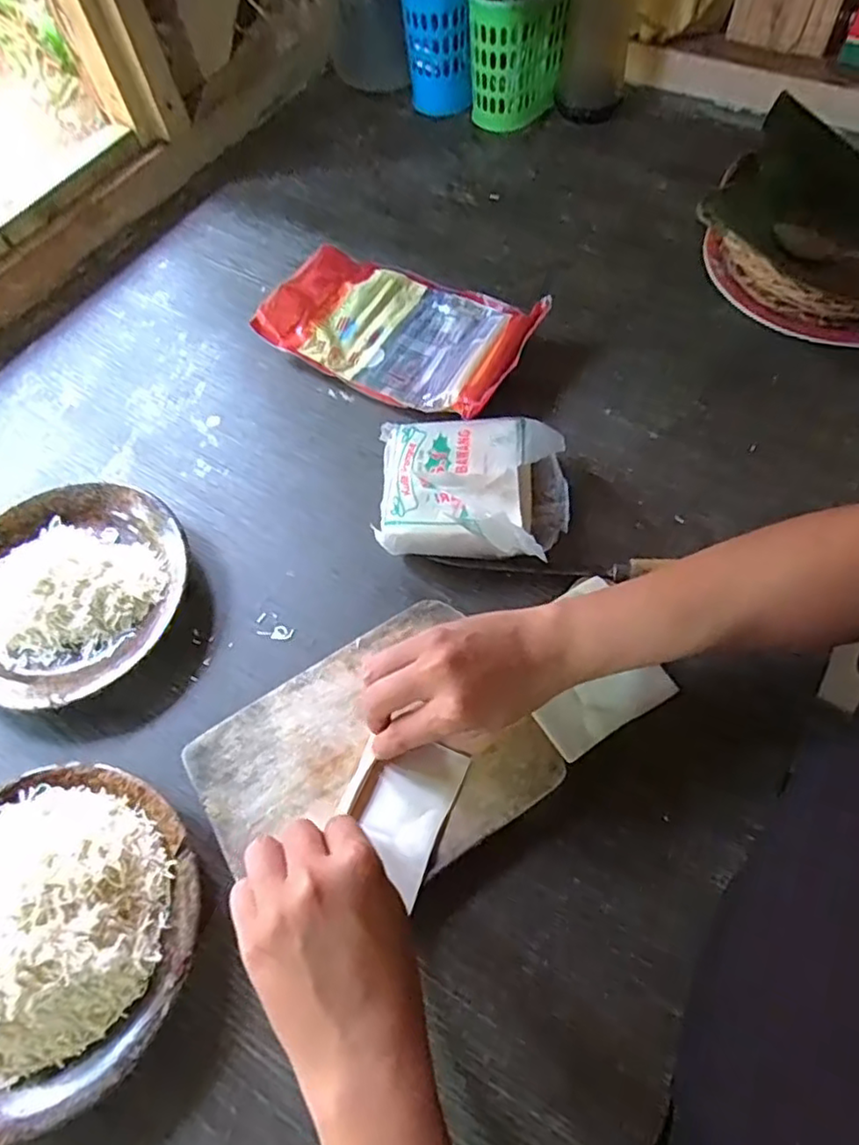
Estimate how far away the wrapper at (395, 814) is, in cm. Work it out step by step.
Endpoints: (470, 757), (407, 913)
Real size ≈ 10.5 cm
Apparent size = √((470 − 407)² + (913 − 757)²) = 168 px
Focal length ≈ 650 px
Depth = focal length × real size / apparent size = 650 × 10.5 / 168 = 40.6 cm
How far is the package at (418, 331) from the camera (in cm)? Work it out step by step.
Endpoints: (260, 303), (518, 363)
Real size ≈ 24.8 cm
Apparent size = √((518 − 260)² + (363 − 303)²) = 265 px
Depth = focal length × real size / apparent size = 650 × 24.8 / 265 = 60.8 cm
